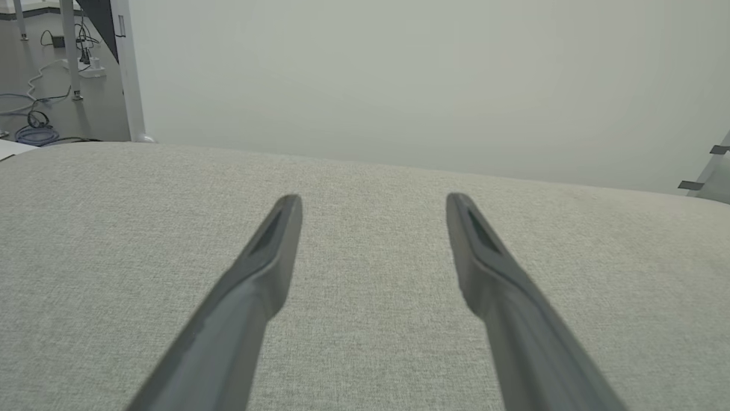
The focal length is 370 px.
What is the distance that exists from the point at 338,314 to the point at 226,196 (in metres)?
0.17

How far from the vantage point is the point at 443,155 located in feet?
2.42

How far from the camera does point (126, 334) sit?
0.726 ft

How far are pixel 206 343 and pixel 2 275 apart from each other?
11.33 inches

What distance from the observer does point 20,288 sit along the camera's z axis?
23.6 centimetres

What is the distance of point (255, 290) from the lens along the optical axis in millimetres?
76

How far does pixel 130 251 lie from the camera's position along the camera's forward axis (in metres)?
0.28

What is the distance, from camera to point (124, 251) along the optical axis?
0.899ft

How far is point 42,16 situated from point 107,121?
1928mm

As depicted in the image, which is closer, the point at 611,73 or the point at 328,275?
the point at 328,275

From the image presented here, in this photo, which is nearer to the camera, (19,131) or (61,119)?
(19,131)

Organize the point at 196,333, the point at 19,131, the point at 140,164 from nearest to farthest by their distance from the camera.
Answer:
the point at 196,333
the point at 140,164
the point at 19,131

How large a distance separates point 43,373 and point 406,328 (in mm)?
215

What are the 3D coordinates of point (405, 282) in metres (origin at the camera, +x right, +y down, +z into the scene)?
(0.031, 0.059, 0.290)

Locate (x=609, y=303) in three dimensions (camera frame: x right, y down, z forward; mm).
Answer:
(202, 81, 307)

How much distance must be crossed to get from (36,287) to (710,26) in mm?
992

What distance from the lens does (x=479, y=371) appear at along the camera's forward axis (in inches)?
9.39

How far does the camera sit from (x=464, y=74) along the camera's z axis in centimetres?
64.4

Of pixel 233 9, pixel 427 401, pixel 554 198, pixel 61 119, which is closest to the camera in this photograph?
pixel 427 401

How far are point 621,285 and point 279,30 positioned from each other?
1.898 ft

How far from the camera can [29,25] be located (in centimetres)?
211.1

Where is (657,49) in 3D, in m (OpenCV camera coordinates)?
(0.529, -0.281, 0.634)

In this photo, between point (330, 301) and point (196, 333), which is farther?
point (330, 301)
